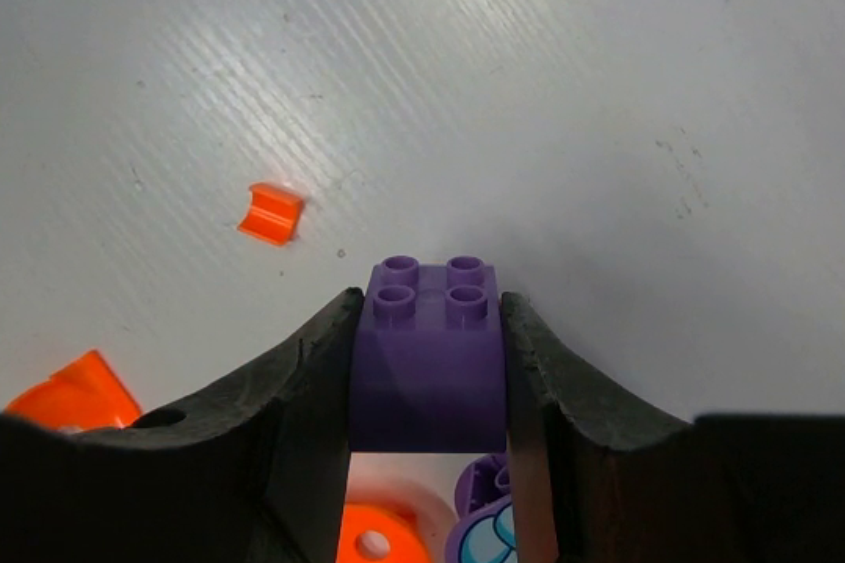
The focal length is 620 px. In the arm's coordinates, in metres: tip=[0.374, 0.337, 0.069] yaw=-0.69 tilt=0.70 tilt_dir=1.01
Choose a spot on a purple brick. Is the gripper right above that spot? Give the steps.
Purple brick: at (428, 350)
Going straight down, the gripper lands at: (431, 305)
Error right in the image ≈ 0.003 m
Error up in the image ≈ -0.003 m
Image right, in the arm's axes = (cos(yaw), sin(yaw)) = (cos(-0.69), sin(-0.69)) = (0.771, -0.637)
Image up, in the arm's axes = (-sin(yaw), cos(yaw)) = (0.637, 0.771)
Move = error right × image right + error up × image up = 0.003 × (0.771, -0.637) + (-0.003) × (0.637, 0.771) = (0.000, -0.004) m
Target = tip + move = (0.374, 0.337) + (0.000, -0.004) = (0.374, 0.333) m
Distance to move = √(0.000² + (-0.004)²) = 0.004 m
Lined up (within 0.02 m)? 0.004 < 0.02, so yes
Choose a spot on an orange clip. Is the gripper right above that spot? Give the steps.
Orange clip: at (270, 210)
Going straight down, the gripper lands at: (431, 305)
Error right in the image ≈ -0.062 m
Error up in the image ≈ 0.014 m
Image right, in the arm's axes = (cos(yaw), sin(yaw)) = (cos(-0.69), sin(-0.69)) = (0.771, -0.637)
Image up, in the arm's axes = (-sin(yaw), cos(yaw)) = (0.637, 0.771)
Move = error right × image right + error up × image up = -0.062 × (0.771, -0.637) + 0.014 × (0.637, 0.771) = (-0.039, 0.050) m
Target = tip + move = (0.374, 0.337) + (-0.039, 0.050) = (0.335, 0.387) m
Distance to move = √((-0.039)² + 0.050²) = 0.063 m
Lined up (within 0.02 m)? 0.063 ≥ 0.02, so no
